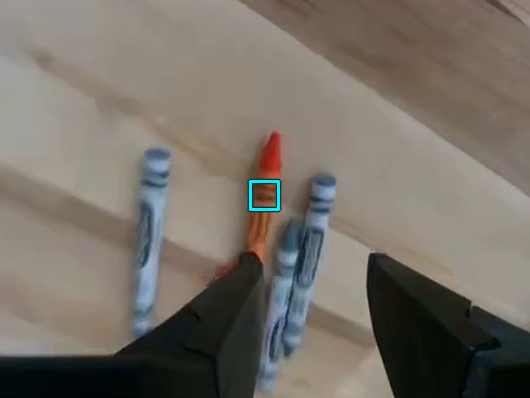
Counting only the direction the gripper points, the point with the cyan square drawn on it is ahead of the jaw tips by 44 mm.
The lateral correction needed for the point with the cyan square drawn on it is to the left.
